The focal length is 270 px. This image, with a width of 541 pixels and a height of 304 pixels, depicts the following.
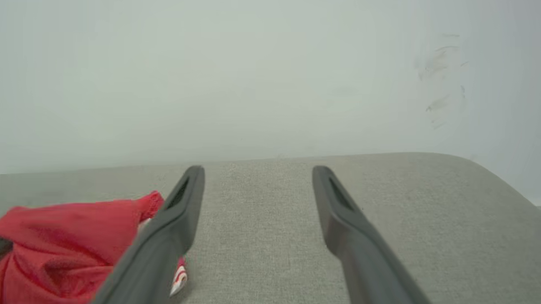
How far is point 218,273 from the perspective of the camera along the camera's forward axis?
0.853 feet

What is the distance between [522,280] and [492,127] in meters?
0.506

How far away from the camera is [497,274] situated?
0.250 m

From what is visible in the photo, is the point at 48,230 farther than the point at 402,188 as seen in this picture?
No

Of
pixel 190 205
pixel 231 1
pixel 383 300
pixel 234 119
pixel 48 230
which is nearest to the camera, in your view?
pixel 383 300

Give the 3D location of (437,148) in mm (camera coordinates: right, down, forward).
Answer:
(391, -9, 653)

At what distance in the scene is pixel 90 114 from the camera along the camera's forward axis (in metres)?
0.615

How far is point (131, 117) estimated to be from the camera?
2.033 feet

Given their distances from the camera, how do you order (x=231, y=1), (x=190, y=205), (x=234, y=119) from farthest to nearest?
(x=234, y=119)
(x=231, y=1)
(x=190, y=205)

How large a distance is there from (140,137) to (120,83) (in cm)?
13.3

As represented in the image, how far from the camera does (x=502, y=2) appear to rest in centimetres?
51.6

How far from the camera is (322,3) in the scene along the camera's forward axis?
518mm

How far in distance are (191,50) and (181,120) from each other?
157mm

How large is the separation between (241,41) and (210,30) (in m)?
0.065

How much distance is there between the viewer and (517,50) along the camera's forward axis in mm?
555

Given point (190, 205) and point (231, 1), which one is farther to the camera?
point (231, 1)

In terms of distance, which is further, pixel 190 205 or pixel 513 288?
pixel 513 288

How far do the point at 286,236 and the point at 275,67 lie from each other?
0.384 m

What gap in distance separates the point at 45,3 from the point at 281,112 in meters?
0.536

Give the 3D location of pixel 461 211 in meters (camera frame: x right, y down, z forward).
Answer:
(0.229, 0.071, 0.330)

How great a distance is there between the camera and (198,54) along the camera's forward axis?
1.826 ft

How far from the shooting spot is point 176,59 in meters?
0.561

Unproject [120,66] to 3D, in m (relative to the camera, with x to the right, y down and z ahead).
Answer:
(-0.324, -0.185, 0.567)
